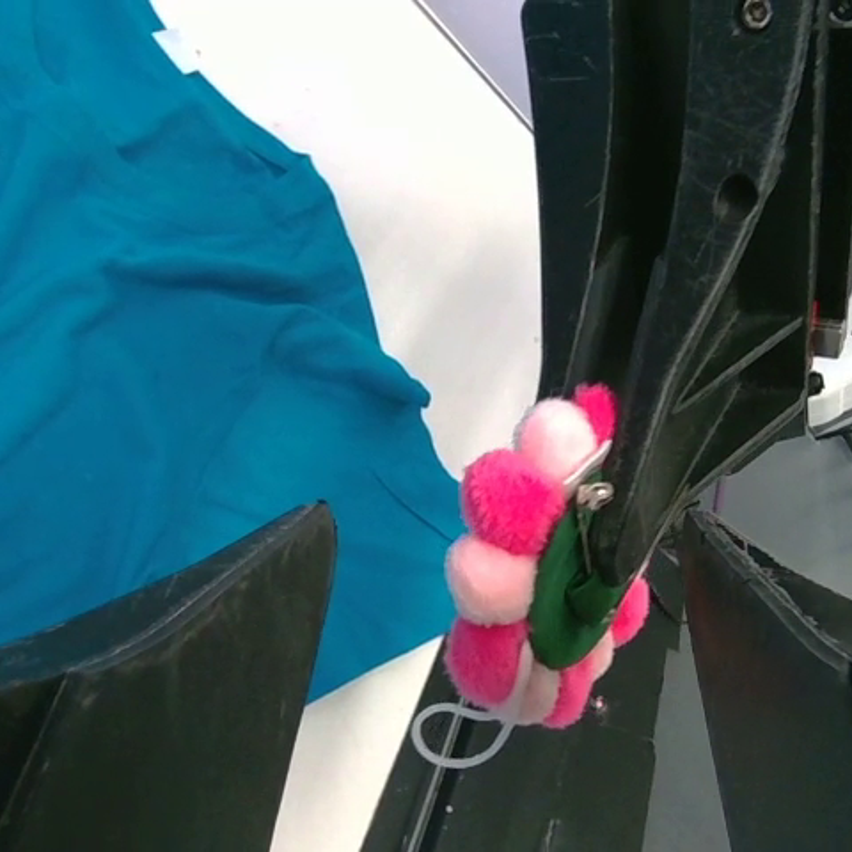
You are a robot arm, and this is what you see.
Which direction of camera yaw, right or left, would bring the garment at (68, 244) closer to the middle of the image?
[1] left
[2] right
1
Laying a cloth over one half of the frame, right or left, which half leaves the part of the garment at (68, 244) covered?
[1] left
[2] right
1
